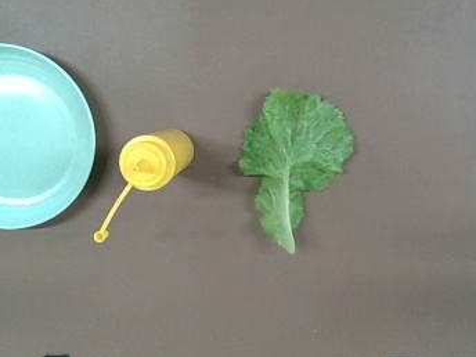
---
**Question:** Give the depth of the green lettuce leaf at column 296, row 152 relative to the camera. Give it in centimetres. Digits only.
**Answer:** 57

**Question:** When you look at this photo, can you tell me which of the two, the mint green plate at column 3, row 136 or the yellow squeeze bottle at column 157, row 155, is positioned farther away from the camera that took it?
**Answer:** mint green plate

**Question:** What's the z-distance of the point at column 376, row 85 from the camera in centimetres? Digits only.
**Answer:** 58

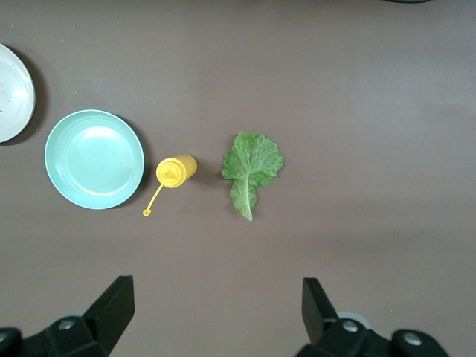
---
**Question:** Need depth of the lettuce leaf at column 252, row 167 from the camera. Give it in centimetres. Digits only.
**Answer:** 57

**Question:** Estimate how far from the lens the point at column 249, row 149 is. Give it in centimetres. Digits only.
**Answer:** 57

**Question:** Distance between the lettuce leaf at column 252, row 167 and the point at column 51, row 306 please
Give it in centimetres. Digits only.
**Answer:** 55

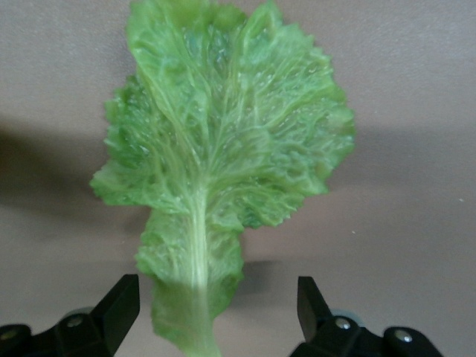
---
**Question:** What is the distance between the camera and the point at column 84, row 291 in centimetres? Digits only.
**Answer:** 17

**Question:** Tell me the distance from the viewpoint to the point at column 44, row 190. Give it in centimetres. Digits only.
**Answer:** 15

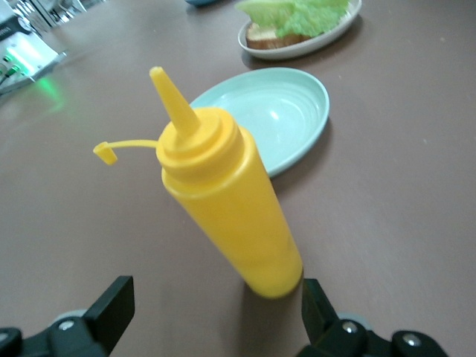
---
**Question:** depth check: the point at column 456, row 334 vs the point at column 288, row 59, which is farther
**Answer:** point at column 288, row 59

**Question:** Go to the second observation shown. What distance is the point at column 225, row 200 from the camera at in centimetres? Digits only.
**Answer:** 60

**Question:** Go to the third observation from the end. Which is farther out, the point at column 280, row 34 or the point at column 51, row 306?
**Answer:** point at column 51, row 306

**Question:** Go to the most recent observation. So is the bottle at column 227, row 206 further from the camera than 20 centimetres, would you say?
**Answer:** no

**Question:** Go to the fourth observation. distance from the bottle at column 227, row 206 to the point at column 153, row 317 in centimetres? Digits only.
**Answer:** 17

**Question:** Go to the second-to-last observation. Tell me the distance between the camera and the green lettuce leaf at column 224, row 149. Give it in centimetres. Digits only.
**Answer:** 13

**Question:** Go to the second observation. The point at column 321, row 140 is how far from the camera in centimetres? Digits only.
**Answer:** 59

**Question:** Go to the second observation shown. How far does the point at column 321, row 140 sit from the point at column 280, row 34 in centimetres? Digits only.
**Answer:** 22

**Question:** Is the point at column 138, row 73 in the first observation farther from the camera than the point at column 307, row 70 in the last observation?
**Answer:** yes

